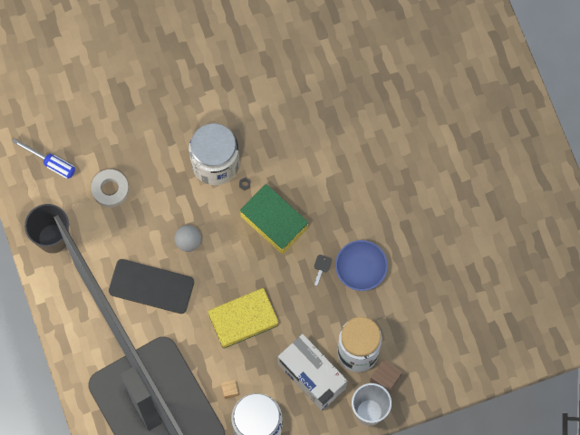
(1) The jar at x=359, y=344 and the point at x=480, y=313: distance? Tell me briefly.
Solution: My estimate is 0.27 meters.
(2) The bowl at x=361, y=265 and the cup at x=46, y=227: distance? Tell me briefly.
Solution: My estimate is 0.56 meters.
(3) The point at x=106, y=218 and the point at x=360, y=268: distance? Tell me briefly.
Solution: My estimate is 0.46 meters.
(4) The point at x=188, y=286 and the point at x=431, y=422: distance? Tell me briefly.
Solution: My estimate is 0.83 meters.
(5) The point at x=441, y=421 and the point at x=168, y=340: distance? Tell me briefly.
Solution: My estimate is 0.85 meters.
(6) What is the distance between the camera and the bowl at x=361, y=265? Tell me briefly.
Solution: The camera is 3.37 meters from the bowl at x=361, y=265.
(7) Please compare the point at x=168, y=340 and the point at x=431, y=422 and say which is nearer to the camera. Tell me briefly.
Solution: The point at x=168, y=340 sits closer.
